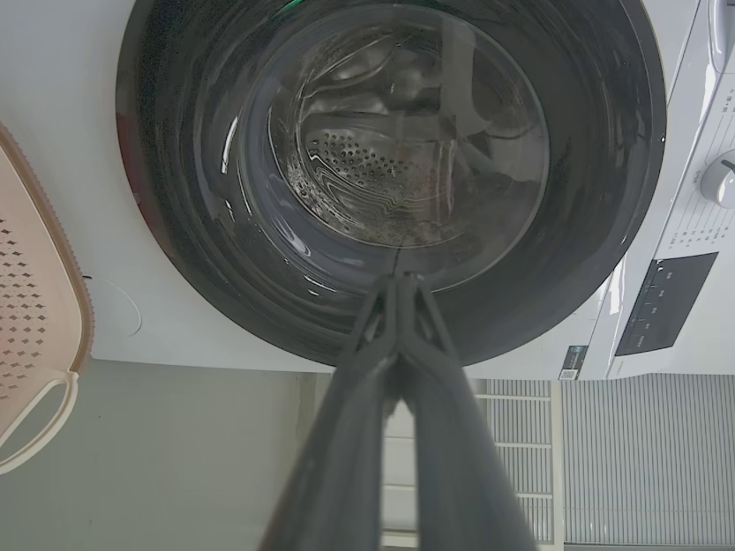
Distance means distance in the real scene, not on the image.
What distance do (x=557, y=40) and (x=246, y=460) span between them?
1324 millimetres

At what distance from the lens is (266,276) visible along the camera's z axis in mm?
506

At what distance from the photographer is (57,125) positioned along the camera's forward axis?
461 mm

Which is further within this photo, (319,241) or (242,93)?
(319,241)

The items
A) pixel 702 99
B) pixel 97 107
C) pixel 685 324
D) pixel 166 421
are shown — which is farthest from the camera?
pixel 166 421

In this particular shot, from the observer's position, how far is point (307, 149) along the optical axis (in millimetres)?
491

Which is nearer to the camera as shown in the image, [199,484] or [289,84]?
[289,84]

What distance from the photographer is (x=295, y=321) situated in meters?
0.527

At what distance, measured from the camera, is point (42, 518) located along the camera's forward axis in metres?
0.641

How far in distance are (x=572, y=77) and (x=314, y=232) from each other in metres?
0.330

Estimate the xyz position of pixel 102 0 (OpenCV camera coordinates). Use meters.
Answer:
(-0.233, -0.242, 0.383)

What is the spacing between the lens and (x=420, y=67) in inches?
16.18

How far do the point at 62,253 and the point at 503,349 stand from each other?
49.2 centimetres

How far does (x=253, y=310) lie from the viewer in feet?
1.703

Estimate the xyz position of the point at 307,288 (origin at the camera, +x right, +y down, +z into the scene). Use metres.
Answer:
(-0.070, 0.016, 0.519)

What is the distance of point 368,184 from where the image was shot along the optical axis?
509 millimetres

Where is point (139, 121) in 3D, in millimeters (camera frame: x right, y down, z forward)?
(-208, -142, 409)

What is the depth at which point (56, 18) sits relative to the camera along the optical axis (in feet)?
1.307

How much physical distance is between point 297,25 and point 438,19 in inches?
4.85

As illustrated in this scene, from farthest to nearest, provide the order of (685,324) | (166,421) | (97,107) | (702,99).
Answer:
(166,421), (685,324), (97,107), (702,99)

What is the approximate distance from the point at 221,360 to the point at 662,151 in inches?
23.41

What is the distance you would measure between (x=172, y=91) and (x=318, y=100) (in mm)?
138

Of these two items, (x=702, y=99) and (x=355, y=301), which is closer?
(x=702, y=99)
